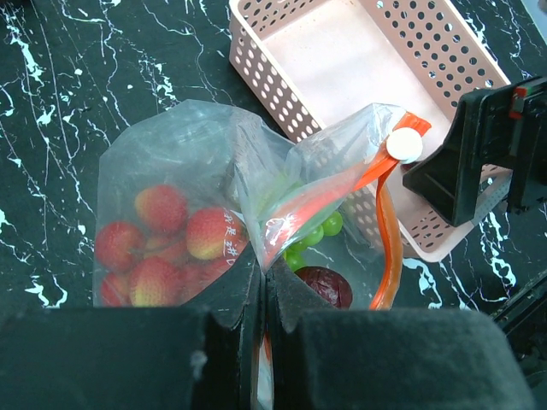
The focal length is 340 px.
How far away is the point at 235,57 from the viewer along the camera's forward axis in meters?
0.33

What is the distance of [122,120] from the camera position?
0.33 metres

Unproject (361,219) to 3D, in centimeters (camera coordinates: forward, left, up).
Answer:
(33.2, -9.4, -1.2)

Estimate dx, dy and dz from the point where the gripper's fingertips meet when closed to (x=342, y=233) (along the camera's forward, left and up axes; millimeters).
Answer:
(212, -83, -9)

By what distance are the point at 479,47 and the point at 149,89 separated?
34.2 centimetres

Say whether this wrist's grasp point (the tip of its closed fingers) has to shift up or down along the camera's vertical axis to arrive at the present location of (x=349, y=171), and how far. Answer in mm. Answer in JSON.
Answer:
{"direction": "up", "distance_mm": 35}

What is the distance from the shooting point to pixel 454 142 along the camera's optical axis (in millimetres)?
241

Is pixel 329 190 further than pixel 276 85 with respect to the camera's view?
No

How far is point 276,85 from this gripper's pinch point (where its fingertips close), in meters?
0.20

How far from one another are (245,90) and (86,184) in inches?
7.29

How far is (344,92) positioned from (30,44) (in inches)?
12.71

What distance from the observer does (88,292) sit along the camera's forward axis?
0.967 ft

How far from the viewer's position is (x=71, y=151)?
30.9 centimetres

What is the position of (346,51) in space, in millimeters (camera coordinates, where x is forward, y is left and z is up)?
(396, -94, 185)

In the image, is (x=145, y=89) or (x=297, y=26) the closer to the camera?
(x=145, y=89)

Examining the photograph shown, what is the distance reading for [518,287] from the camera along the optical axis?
1.339 ft

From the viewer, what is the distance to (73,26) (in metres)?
0.33

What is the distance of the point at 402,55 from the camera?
41.1 cm

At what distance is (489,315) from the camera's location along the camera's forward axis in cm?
39.3

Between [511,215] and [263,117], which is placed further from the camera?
[511,215]

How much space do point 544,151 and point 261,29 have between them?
27.3 centimetres

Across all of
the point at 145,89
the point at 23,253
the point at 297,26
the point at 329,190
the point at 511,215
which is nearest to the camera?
the point at 329,190

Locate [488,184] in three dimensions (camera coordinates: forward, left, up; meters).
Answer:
(0.354, -0.236, 0.024)

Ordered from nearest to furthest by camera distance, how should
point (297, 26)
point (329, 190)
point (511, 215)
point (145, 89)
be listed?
point (329, 190)
point (145, 89)
point (297, 26)
point (511, 215)

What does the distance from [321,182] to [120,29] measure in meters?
0.31

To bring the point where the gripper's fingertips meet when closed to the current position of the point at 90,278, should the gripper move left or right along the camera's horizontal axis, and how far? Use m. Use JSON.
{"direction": "left", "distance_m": 0.156}

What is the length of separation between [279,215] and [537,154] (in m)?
0.20
